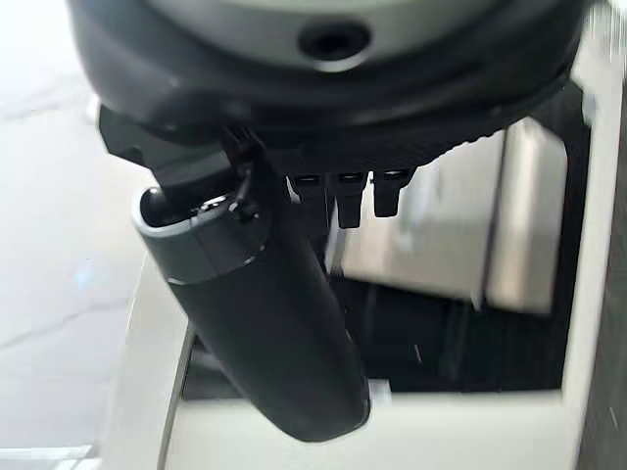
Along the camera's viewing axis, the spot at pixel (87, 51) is 4.9 cm out.
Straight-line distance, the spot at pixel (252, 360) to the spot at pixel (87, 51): 6.9 cm.
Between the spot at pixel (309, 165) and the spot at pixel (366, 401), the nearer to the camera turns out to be the spot at pixel (309, 165).
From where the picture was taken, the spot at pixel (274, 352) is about 7.2 cm away.
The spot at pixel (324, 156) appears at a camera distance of 7.0 cm.
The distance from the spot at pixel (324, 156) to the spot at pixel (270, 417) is 7.3 cm.
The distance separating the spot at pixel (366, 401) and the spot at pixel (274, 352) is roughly 4.7 cm.
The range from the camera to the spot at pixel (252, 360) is 7.2 cm.
